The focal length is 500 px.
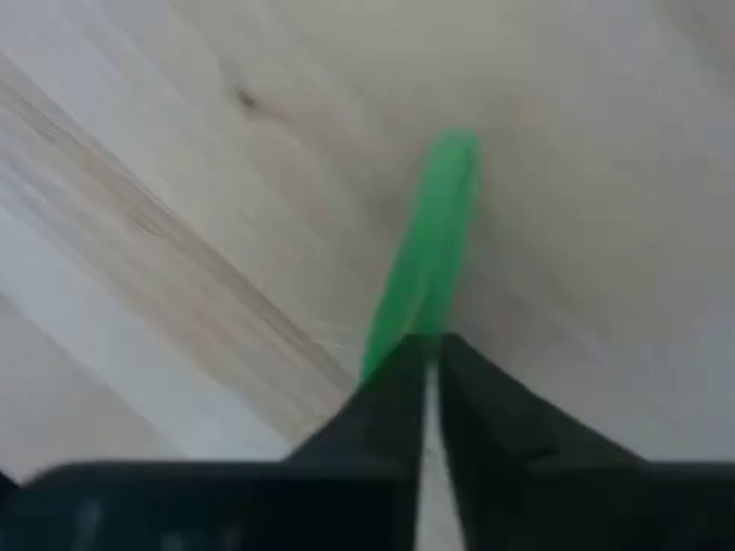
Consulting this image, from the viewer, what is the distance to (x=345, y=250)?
0.325 feet

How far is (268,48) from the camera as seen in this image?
9.1 centimetres

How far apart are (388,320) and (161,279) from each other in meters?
0.049

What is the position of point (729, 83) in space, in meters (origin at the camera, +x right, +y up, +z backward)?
(0.061, 0.032, -0.081)

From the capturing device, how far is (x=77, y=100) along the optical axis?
99 mm

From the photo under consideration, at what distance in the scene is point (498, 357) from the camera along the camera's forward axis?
0.328ft

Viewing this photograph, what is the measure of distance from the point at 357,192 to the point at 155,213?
0.138 feet

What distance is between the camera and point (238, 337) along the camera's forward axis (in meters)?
0.108

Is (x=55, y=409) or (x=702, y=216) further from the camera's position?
(x=55, y=409)

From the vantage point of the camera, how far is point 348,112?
0.092 metres

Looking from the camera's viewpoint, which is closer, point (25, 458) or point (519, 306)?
point (519, 306)

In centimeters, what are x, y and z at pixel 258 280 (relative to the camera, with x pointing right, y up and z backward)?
(-2.2, -0.1, -10.4)

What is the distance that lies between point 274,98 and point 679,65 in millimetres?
71

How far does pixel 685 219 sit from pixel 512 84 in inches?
1.57

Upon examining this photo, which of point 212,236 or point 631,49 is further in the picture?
point 212,236

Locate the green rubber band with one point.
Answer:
(424, 253)

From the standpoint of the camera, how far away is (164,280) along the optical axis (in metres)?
0.107

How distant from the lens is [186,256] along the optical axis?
0.105 m
